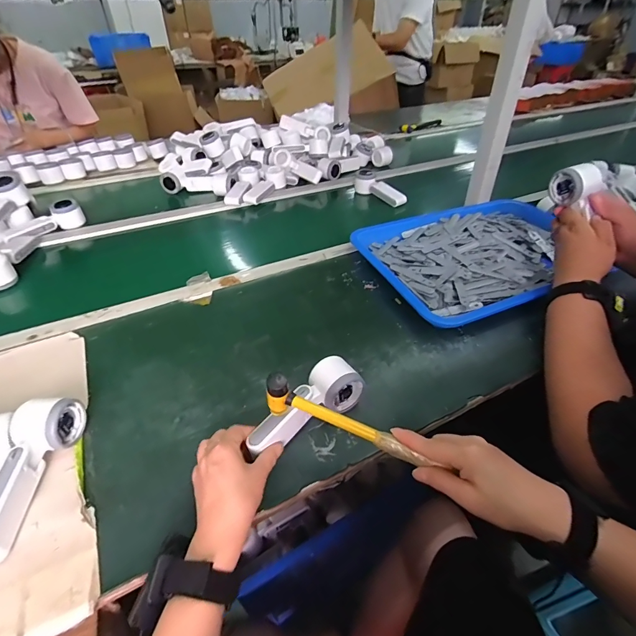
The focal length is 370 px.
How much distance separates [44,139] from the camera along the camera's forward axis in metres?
1.391

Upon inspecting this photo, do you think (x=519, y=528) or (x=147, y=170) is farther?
(x=147, y=170)

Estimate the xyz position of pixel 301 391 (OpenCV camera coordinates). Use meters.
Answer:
(-0.020, 0.090, 0.461)

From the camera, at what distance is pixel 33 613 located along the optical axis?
0.336m

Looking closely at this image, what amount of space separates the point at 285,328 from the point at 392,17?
250.1 cm

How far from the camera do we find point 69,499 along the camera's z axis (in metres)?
0.402

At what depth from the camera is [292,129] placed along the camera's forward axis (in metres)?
1.163

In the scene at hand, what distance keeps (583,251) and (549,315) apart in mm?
119

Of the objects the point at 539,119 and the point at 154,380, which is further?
the point at 539,119

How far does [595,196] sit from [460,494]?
0.532m

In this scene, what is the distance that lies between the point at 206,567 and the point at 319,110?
64.86 inches

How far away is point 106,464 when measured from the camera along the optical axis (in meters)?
0.442

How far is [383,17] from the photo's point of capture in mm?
2288

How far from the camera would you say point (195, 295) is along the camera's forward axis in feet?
2.233

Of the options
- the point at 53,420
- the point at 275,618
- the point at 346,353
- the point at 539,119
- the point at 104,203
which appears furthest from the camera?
the point at 539,119

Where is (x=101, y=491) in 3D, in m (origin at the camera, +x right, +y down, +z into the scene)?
(-0.240, 0.193, 0.416)

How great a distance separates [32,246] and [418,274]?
802mm

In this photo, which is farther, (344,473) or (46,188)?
(46,188)

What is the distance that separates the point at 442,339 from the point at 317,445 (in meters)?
0.270

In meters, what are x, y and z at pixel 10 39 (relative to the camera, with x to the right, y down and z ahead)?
(-1.000, -0.905, 1.210)

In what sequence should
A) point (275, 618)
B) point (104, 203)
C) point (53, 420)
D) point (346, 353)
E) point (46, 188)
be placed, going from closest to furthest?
1. point (53, 420)
2. point (346, 353)
3. point (275, 618)
4. point (46, 188)
5. point (104, 203)

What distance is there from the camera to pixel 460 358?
56.1 centimetres

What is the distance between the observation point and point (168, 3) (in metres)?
0.431
